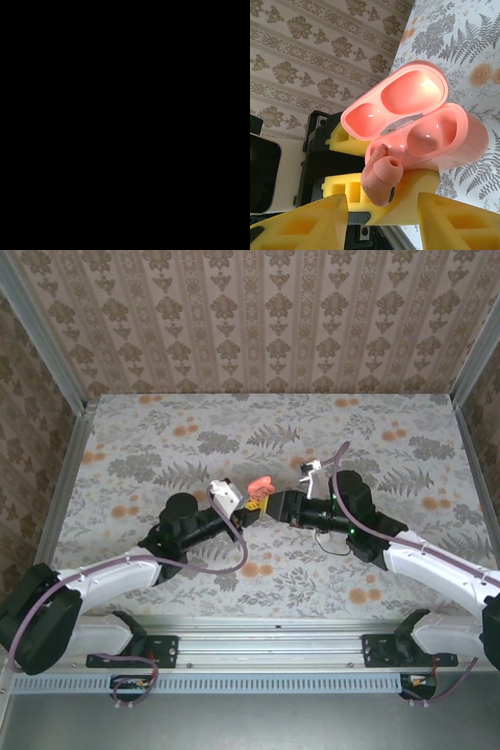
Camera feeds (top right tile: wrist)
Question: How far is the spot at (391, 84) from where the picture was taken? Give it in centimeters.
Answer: 9.1 cm.

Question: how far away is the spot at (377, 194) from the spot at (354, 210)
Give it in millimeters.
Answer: 24 mm.

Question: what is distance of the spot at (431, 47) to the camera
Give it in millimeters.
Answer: 484 mm.

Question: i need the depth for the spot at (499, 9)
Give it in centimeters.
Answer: 33.3 cm.

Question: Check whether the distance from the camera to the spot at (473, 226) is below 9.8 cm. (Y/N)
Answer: Y.

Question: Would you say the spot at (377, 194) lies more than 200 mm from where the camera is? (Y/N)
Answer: N.

